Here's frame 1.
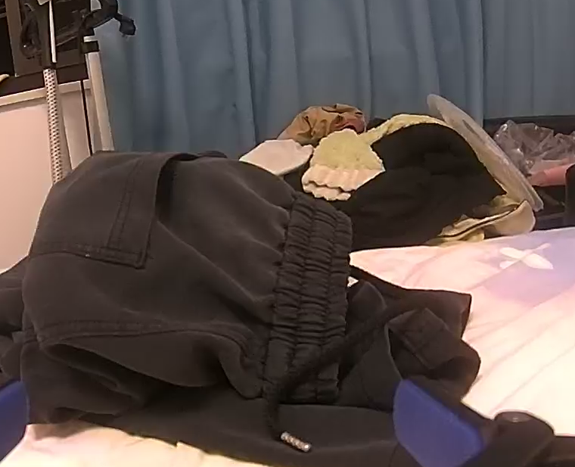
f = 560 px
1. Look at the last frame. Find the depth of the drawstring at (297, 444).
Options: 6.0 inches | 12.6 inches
12.6 inches
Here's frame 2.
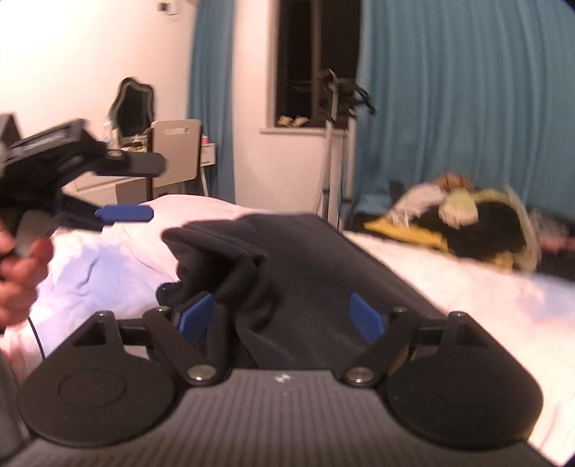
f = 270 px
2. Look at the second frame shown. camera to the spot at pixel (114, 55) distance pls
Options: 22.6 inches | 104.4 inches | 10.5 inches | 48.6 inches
48.6 inches
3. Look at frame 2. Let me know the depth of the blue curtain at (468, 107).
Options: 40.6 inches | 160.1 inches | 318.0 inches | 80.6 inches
40.6 inches
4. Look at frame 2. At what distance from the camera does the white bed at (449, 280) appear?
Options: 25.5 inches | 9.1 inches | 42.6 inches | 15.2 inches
15.2 inches
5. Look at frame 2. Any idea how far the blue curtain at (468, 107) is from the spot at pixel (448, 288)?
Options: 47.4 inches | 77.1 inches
47.4 inches
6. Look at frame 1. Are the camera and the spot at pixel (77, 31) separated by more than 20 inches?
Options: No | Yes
Yes
